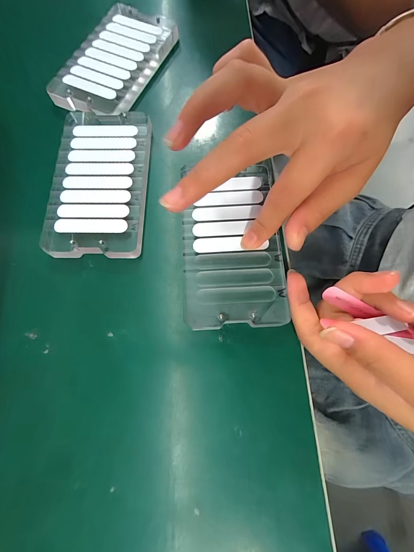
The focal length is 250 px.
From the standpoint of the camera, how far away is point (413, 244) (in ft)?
0.948

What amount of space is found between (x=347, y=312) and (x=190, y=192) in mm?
119

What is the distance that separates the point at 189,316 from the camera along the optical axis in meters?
0.160

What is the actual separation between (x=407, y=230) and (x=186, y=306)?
0.299 m

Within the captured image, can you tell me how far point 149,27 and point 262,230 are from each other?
0.230 meters

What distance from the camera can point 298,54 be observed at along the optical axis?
1.486ft

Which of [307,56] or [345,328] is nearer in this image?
[345,328]

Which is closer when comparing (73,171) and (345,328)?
(345,328)

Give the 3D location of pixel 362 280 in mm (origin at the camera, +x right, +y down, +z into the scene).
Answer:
(89, 2, 144)

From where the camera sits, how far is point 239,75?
0.117 m

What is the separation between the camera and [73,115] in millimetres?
209

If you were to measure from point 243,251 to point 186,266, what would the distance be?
0.040 metres

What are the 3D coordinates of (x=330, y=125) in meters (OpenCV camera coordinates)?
(0.060, -0.072, 0.121)

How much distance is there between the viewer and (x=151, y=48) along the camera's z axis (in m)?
0.226

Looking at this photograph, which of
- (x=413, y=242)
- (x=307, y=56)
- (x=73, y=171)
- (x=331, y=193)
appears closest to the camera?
(x=331, y=193)

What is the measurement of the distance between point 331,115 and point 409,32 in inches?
5.13

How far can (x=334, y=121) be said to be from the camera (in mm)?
120

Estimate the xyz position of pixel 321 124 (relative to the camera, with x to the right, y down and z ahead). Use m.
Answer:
(0.056, -0.074, 0.122)

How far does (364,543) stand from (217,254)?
96.3 centimetres

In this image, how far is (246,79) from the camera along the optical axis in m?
0.118

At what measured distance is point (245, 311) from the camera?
0.161m

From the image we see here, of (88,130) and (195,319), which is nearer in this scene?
(195,319)

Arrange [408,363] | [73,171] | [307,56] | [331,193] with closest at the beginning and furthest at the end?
[408,363] → [331,193] → [73,171] → [307,56]
